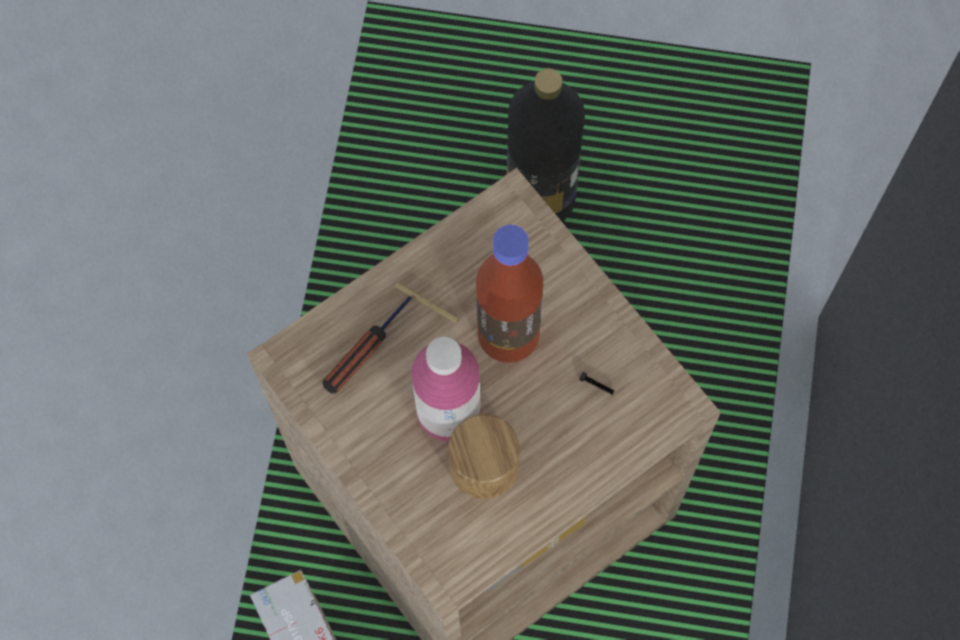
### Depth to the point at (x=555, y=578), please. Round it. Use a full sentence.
From the viewpoint of this photo, the point at (x=555, y=578) is 2.0 m away.

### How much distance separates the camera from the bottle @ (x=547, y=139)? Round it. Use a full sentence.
The bottle @ (x=547, y=139) is at a depth of 1.9 m.

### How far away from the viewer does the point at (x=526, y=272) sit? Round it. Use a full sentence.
The estimated depth of the point at (x=526, y=272) from the camera is 1.4 m.

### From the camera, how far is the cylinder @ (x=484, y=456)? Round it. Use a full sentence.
The range from the camera to the cylinder @ (x=484, y=456) is 1.5 m.

